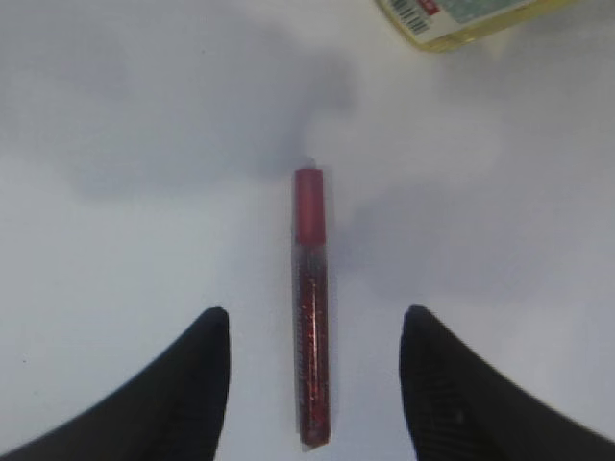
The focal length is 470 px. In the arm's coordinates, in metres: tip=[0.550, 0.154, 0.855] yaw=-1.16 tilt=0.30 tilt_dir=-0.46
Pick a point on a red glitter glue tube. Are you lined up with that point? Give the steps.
Red glitter glue tube: pixel (309, 307)
Where the gripper would land: (265, 251)
Gap right in the picture ≈ 0.017 m
Gap up in the picture ≈ -0.023 m
Picture right, in the arm's axes = (cos(yaw), sin(yaw)) = (cos(-1.16), sin(-1.16)) = (0.399, -0.917)
Picture up, in the arm's axes = (-sin(yaw), cos(yaw)) = (0.917, 0.399)
Move = gap right × picture right + gap up × picture up = 0.017 × (0.399, -0.917) + (-0.023) × (0.917, 0.399) = (-0.014, -0.025) m
Target = tip + move = (0.550, 0.154) + (-0.014, -0.025) = (0.536, 0.129) m
Length of the move = √((-0.014)² + (-0.025)²) = 0.029 m
Lined up (within 0.02 m)? 0.029 ≥ 0.02, so no
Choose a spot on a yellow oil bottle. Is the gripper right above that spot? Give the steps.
Yellow oil bottle: pixel (461, 14)
Where the gripper would land: (265, 251)
Gap right in the picture ≈ 0.070 m
Gap up in the picture ≈ 0.095 m
Picture right, in the arm's axes = (cos(yaw), sin(yaw)) = (cos(-1.16), sin(-1.16)) = (0.399, -0.917)
Picture up, in the arm's axes = (-sin(yaw), cos(yaw)) = (0.917, 0.399)
Move = gap right × picture right + gap up × picture up = 0.070 × (0.399, -0.917) + 0.095 × (0.917, 0.399) = (0.115, -0.026) m
Target = tip + move = (0.550, 0.154) + (0.115, -0.026) = (0.665, 0.128) m
Length of the move = √(0.115² + (-0.026)²) = 0.118 m
Lined up (within 0.02 m)? 0.118 ≥ 0.02, so no
